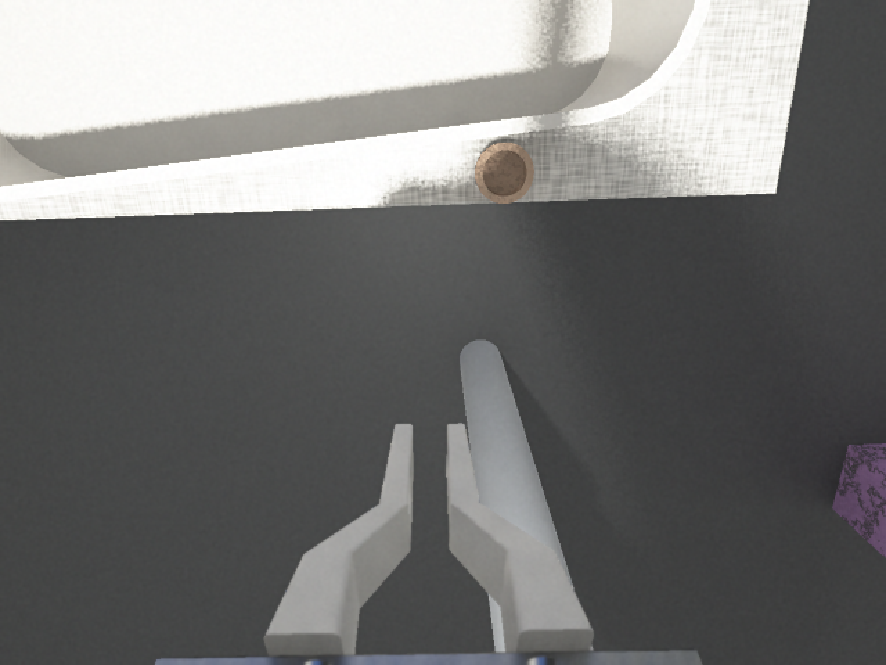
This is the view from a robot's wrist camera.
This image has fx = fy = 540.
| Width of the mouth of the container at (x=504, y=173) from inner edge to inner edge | 2.5 cm |
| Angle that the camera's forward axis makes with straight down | 20 deg |
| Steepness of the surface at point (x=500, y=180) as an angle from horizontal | 0 deg |
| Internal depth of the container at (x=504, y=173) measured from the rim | 1.0 cm |
